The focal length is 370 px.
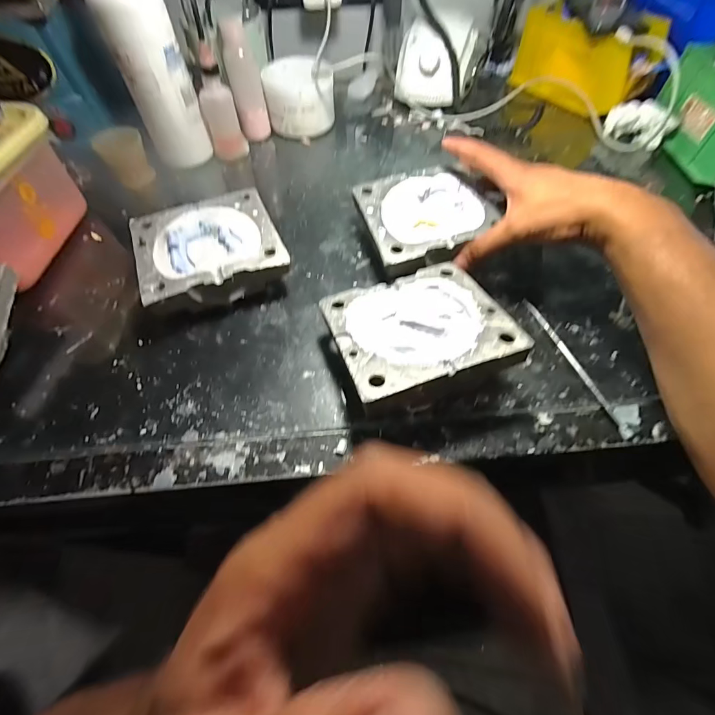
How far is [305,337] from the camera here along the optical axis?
33.4 centimetres

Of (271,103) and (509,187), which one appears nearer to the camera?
(509,187)

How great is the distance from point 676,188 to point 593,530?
749mm

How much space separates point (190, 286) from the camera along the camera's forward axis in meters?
0.313

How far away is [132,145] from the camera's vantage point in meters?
0.433

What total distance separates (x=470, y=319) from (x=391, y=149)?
333mm

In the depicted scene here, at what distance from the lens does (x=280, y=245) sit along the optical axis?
340mm

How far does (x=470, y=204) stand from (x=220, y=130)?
33.0cm

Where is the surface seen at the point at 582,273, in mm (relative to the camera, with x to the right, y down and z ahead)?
(226, -85, 368)

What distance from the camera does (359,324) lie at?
283 mm

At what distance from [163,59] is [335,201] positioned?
0.221 metres

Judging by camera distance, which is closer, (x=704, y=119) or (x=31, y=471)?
(x=31, y=471)

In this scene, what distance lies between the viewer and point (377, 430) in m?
0.288

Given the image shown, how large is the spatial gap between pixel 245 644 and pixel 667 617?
100.0 centimetres

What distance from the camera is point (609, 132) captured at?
1.629 feet

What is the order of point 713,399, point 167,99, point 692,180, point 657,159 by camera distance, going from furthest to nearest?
point 657,159
point 692,180
point 167,99
point 713,399

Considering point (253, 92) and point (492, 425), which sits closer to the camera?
point (492, 425)

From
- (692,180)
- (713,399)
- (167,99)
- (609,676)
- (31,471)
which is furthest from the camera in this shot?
(609,676)

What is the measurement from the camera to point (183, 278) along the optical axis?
1.031 ft

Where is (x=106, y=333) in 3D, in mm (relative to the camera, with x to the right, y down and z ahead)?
(-294, -28, 428)

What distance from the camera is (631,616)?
2.536 ft

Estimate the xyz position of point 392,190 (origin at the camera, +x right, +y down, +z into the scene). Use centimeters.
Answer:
(3.6, -17.1, 37.4)

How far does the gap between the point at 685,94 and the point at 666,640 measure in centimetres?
94.3
